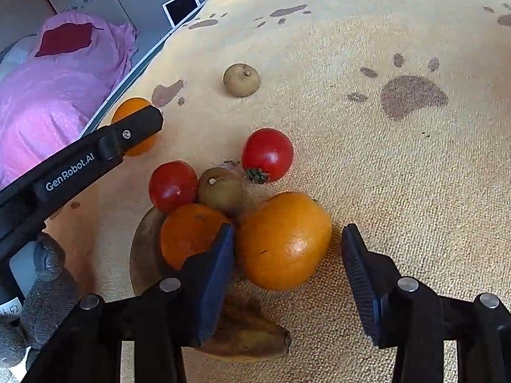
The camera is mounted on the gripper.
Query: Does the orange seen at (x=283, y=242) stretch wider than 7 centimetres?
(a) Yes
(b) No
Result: b
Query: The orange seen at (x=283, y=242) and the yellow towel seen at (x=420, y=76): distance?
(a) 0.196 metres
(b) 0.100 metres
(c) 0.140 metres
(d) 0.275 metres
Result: c
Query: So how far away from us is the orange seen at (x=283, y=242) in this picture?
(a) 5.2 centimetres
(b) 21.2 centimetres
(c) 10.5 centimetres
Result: c
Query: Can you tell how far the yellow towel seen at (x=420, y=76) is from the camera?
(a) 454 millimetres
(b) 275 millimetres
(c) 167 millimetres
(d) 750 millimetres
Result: c
